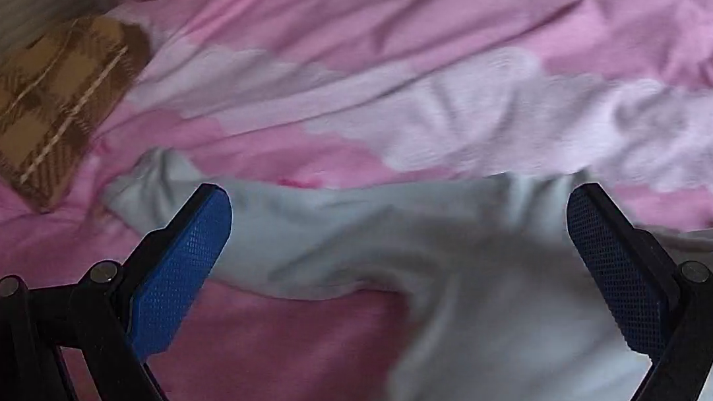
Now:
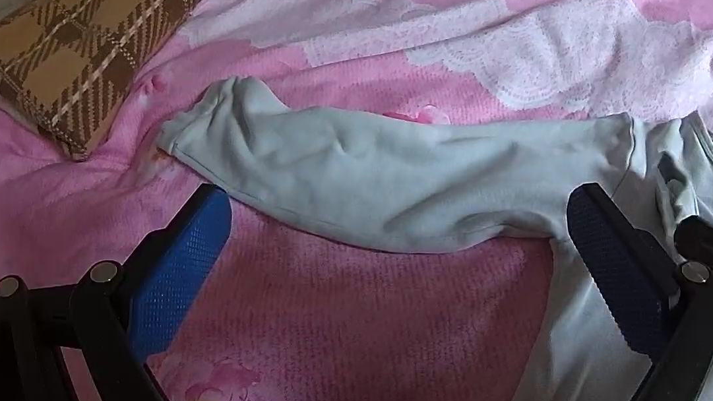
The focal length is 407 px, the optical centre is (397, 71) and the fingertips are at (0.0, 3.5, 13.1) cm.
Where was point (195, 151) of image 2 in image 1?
[130, 210]
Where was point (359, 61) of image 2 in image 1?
[267, 130]
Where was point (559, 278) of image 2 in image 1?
[408, 327]
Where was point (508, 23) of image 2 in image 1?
[404, 89]
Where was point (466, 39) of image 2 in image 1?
[363, 106]
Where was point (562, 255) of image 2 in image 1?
[411, 308]
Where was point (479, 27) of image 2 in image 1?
[378, 93]
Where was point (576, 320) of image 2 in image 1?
[419, 363]
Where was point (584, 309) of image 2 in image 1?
[428, 354]
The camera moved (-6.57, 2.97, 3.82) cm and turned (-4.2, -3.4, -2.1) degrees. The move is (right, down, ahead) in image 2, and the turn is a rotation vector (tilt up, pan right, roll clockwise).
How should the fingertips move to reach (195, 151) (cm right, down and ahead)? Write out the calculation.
Same point in image 1: (130, 210)
Lens distortion: too large to triangulate
Estimated depth ≈ 23.4 cm
Right of the camera ≈ -13.0 cm
Down from the camera ≈ 5.1 cm
Offset = (right, down, depth) − fingertips = (-13.0, 5.1, 23.4) − (0.0, 3.5, 13.1) = (-13.0, 1.6, 10.3) cm
Would closing now pinch that exact spot? no
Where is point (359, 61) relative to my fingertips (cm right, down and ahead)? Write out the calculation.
Same point in image 1: (267, 130)
Lens distortion: too large to triangulate
Estimated depth ≈ 30.4 cm
Right of the camera = (x − centre x) × depth ÷ focal length = (359 − 397) × 30.4 ÷ 407 = -2.8 cm
Down from the camera = (y − centre y) × depth ÷ focal length = (61 − 71) × 30.4 ÷ 407 = -0.7 cm
Offset = (right, down, depth) − fingertips = (-2.8, -0.7, 30.4) − (0.0, 3.5, 13.1) = (-2.8, -4.2, 17.3) cm
Would closing now pinch that exact spot? no
